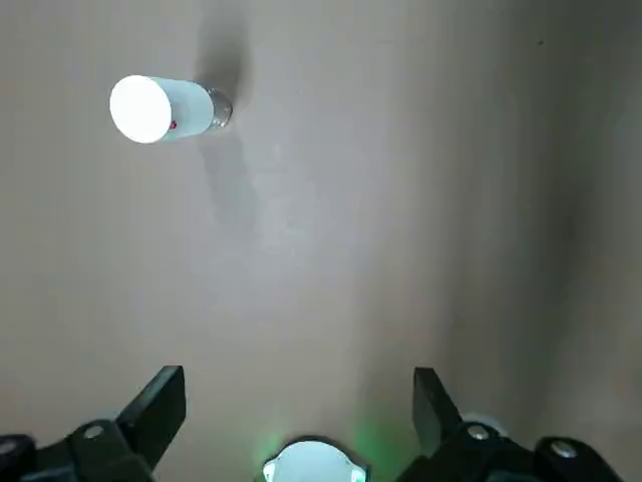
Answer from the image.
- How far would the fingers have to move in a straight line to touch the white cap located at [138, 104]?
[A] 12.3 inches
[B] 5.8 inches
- A
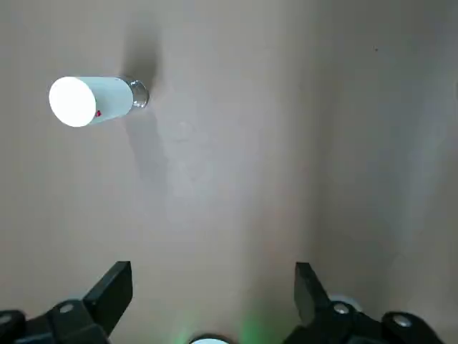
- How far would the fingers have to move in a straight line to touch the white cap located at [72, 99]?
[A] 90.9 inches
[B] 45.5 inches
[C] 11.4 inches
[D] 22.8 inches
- C
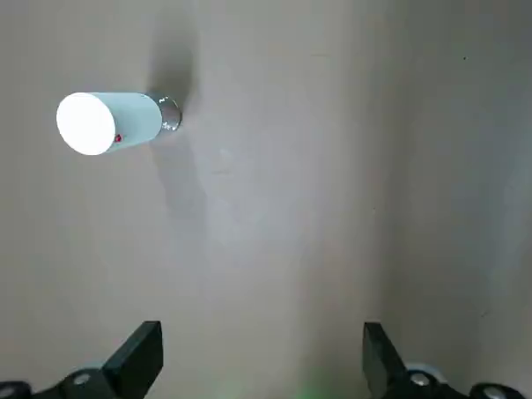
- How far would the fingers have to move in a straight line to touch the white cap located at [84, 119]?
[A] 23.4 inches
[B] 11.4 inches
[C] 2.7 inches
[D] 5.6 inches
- B
